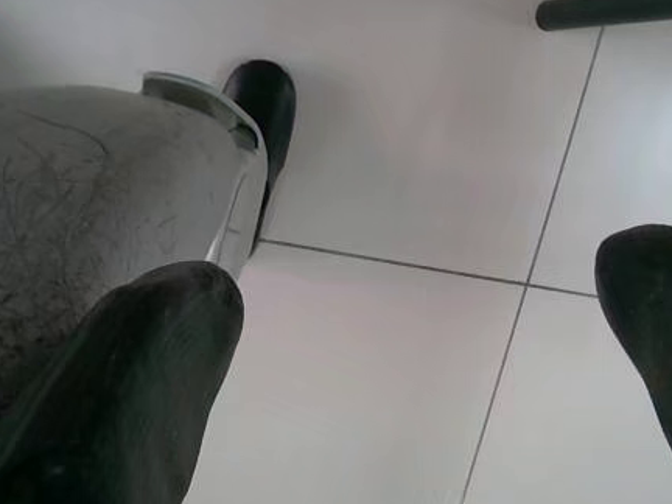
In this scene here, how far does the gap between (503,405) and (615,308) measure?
26.06 inches

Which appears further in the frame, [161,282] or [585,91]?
[585,91]

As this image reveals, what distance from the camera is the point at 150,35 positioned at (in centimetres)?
54.3

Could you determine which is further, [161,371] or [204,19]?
[204,19]

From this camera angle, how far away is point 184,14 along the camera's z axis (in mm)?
543

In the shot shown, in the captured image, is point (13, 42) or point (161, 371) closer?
point (161, 371)

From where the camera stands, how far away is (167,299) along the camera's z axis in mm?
80

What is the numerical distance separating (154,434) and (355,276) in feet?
1.902

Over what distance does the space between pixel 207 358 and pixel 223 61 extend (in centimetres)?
50.8

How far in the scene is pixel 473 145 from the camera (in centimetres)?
61.7

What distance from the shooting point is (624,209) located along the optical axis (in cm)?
66.5

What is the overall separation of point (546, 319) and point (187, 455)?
0.671 metres

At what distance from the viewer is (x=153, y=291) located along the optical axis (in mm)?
80

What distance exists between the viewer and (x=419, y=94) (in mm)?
592

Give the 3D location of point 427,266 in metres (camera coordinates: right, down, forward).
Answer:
(0.095, 0.014, 0.658)

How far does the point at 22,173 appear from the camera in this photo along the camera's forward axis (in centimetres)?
11.3

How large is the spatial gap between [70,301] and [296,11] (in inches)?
20.11

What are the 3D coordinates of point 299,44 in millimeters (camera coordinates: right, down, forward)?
(-33, -189, 563)

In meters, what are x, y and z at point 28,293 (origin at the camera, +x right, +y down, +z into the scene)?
(-0.044, 0.006, 0.092)

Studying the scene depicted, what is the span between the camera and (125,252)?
0.392 ft

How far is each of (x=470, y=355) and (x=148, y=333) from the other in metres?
0.658
